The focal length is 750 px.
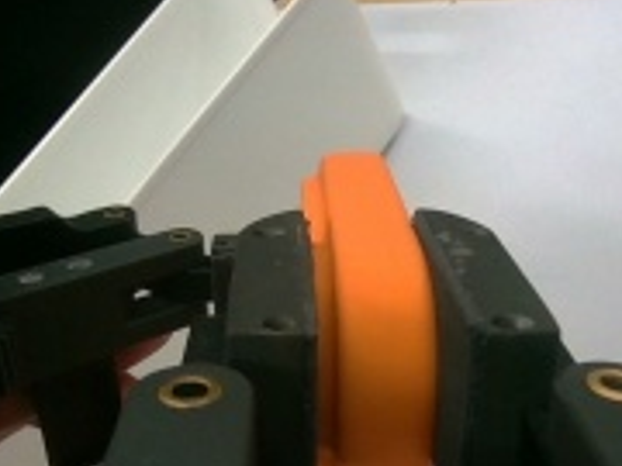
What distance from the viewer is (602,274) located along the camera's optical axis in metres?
0.268

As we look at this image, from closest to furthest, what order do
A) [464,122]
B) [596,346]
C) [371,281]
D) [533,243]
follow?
[371,281]
[596,346]
[533,243]
[464,122]

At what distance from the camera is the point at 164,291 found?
0.162m

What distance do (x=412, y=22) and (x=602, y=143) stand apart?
6.53 inches

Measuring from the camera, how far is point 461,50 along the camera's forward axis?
1.305 feet

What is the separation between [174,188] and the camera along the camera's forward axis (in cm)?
28.2

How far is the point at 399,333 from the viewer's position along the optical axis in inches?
3.35

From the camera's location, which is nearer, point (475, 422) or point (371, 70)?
point (475, 422)

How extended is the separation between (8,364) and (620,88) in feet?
0.912

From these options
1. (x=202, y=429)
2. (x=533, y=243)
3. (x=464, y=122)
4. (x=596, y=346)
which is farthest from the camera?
(x=464, y=122)

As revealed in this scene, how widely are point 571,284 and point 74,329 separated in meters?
0.187

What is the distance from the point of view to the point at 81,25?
2.636ft

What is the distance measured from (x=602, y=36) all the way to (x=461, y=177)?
94 mm

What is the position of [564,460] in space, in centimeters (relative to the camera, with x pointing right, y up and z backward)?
(2.4, -2.2, -7.0)

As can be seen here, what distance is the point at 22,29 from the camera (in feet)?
2.486

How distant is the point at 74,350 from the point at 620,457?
115mm

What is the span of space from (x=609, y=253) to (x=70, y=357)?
0.200m

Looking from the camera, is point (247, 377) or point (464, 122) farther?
point (464, 122)

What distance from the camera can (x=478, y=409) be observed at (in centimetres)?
7.6

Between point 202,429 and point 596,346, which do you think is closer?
point 202,429

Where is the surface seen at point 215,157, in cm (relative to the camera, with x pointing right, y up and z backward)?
(-3.7, 2.9, -29.3)

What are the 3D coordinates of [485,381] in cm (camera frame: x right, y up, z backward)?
(1.8, -1.5, -7.5)

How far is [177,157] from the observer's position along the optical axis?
281 millimetres
